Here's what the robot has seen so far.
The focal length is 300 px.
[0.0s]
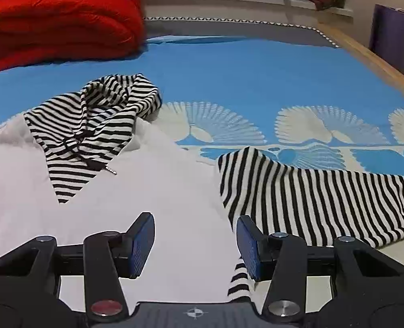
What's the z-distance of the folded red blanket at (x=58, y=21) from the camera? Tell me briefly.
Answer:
Looks like 28.9 inches.
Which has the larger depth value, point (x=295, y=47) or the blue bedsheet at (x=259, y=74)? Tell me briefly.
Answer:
point (x=295, y=47)
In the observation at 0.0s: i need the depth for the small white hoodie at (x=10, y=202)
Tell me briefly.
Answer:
Around 15.4 inches.
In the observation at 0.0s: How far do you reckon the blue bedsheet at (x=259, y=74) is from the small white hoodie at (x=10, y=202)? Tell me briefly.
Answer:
I get 27.2 inches.
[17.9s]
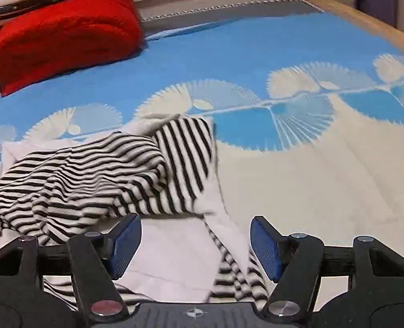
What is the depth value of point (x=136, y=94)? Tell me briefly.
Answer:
Close to 28.8 inches.
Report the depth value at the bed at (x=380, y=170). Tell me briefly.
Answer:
16.1 inches.
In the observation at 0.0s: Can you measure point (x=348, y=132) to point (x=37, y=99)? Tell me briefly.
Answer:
My estimate is 29.0 inches.
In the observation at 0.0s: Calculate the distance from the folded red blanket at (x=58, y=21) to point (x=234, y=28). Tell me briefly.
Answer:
Close to 28.6 inches.
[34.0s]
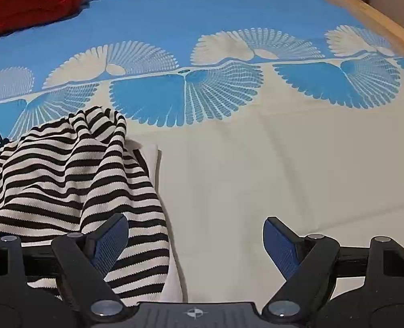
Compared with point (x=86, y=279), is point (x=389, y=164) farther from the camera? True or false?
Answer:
True
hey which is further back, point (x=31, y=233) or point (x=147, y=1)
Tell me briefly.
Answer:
My answer is point (x=147, y=1).
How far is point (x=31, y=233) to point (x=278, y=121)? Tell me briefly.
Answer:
They're about 13.4 inches apart.
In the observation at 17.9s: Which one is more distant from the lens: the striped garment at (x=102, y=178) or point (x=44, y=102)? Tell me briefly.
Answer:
Farther: point (x=44, y=102)
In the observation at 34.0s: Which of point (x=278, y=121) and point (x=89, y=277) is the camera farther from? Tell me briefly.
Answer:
Point (x=278, y=121) is further.
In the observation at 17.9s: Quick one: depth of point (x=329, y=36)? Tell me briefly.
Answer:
The camera is 33.6 inches from point (x=329, y=36).
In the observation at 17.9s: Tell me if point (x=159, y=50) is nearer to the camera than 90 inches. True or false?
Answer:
True
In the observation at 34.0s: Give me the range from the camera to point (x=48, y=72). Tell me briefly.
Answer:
Its depth is about 22.0 inches.
